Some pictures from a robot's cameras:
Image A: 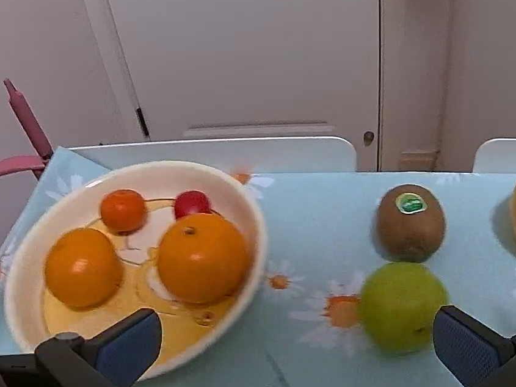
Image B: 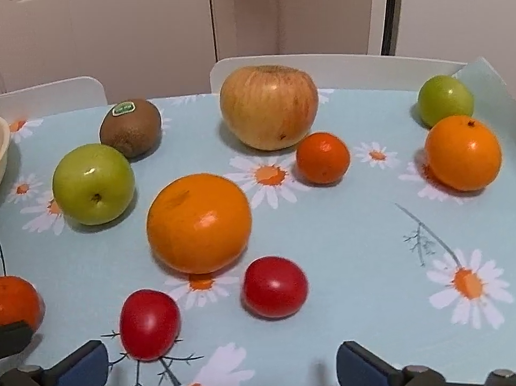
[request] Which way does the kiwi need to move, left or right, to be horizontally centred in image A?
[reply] left
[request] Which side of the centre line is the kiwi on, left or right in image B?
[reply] left
